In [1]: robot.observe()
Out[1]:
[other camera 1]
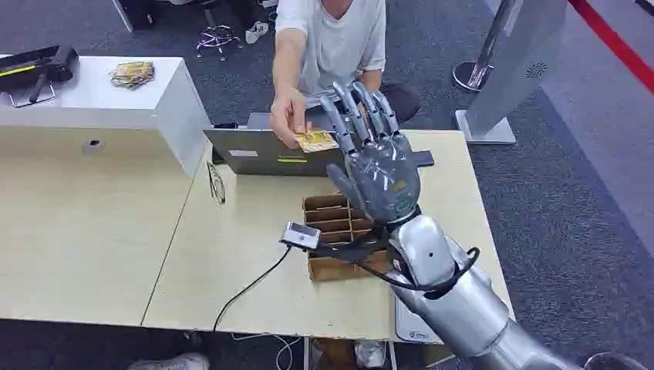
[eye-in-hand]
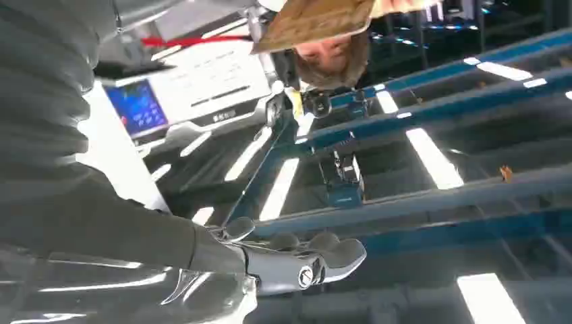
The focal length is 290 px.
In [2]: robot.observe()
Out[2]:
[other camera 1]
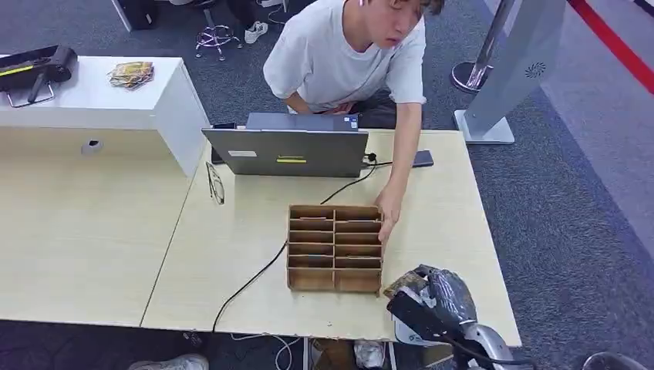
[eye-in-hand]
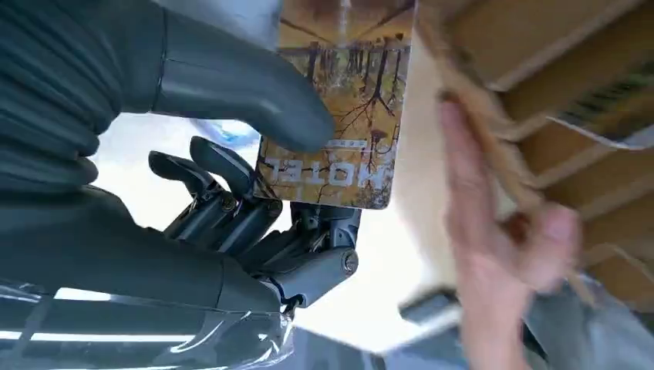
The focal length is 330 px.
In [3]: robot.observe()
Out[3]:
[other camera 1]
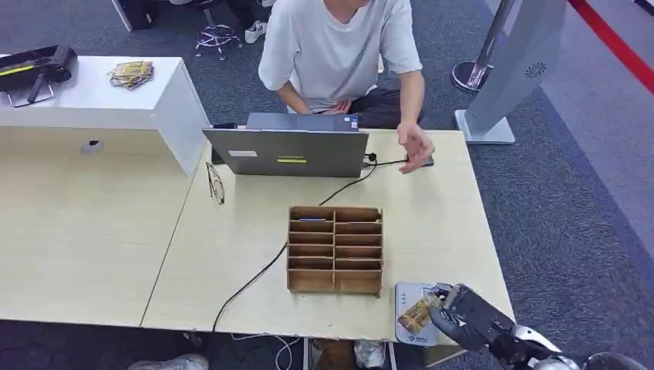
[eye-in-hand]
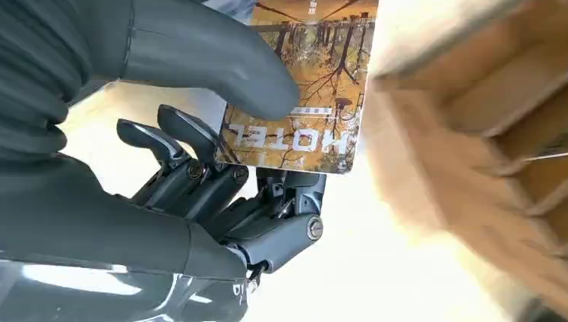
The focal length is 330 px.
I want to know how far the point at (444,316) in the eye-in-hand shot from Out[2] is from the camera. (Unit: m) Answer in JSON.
{"estimate_m": 0.49}

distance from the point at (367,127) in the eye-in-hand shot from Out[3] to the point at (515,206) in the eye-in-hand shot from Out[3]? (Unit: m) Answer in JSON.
{"estimate_m": 0.11}

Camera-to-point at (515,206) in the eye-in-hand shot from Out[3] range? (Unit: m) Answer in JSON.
{"estimate_m": 0.19}

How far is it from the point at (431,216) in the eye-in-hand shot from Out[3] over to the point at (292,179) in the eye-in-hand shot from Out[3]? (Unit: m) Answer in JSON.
{"estimate_m": 0.22}

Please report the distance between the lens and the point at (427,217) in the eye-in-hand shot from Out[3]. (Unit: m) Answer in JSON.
{"estimate_m": 0.31}

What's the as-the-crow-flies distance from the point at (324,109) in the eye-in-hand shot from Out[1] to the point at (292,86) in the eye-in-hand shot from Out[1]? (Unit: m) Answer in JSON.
{"estimate_m": 0.33}

